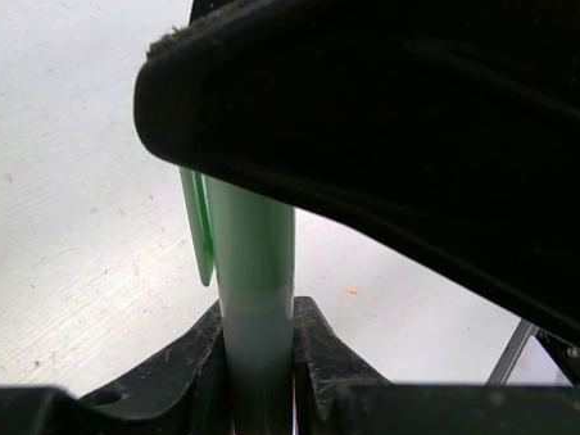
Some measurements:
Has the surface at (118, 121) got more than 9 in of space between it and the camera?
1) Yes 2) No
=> 1
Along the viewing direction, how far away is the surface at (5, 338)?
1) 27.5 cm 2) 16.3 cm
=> 1
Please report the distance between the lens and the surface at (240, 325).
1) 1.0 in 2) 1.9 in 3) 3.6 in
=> 3
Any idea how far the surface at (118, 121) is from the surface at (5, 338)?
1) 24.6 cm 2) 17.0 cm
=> 2
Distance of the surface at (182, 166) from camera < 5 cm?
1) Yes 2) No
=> 2
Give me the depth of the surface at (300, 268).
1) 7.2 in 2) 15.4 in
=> 2
